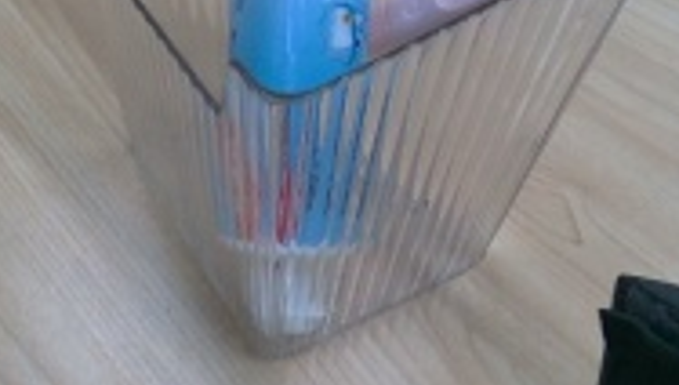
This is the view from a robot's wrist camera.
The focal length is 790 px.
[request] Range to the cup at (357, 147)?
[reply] The estimated depth of the cup at (357, 147) from the camera is 6.2 inches.
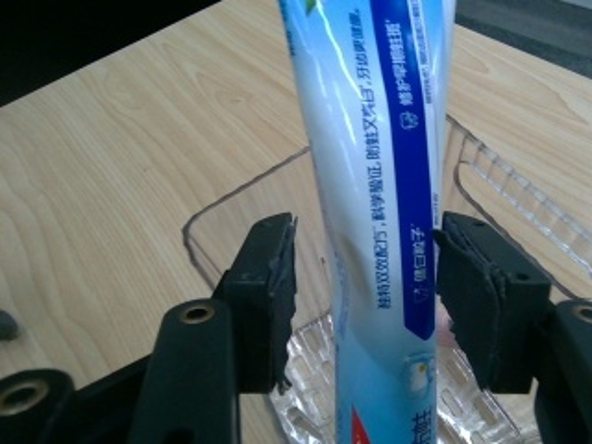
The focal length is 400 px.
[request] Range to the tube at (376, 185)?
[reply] The estimated depth of the tube at (376, 185) from the camera is 3.4 inches.
